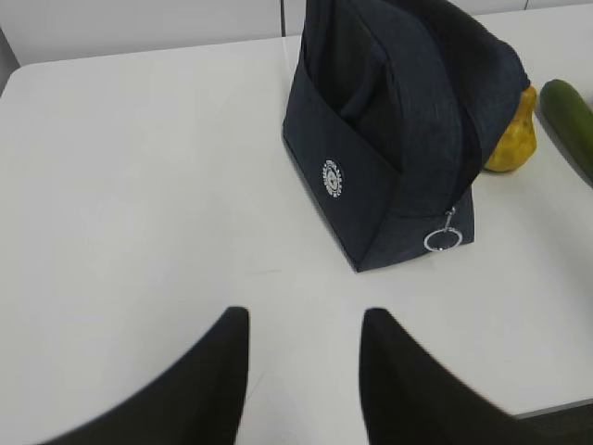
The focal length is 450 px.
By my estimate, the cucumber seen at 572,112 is 18.0 inches from the camera.
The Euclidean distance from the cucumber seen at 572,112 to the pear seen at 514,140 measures 4.2 inches.
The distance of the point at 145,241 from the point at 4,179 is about 6.9 inches.
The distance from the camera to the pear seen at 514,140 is 15.9 inches.
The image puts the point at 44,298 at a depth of 14.0 inches.
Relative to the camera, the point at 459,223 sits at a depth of 13.0 inches.
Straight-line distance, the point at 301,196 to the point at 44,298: 8.9 inches.
